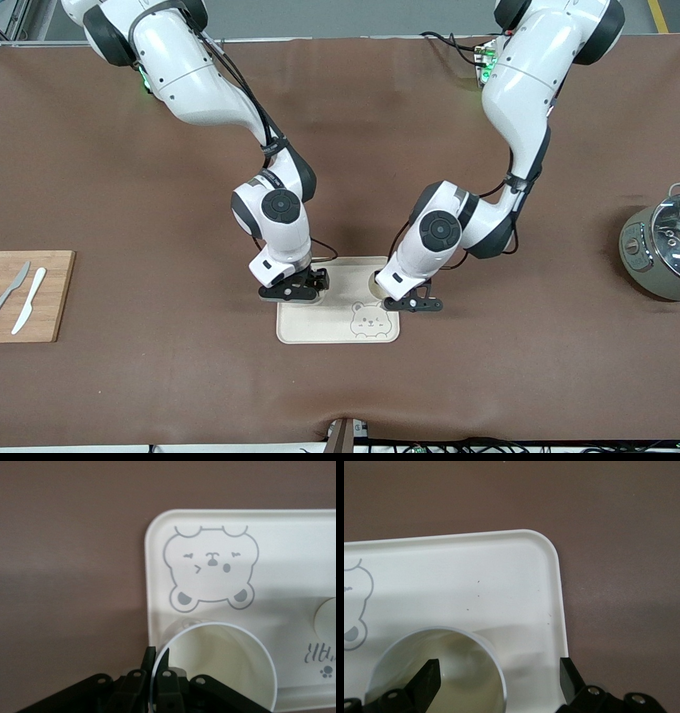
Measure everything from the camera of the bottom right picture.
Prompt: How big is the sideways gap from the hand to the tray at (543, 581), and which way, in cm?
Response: right by 4.1 centimetres

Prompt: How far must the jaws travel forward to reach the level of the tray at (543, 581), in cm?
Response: 4.4 centimetres

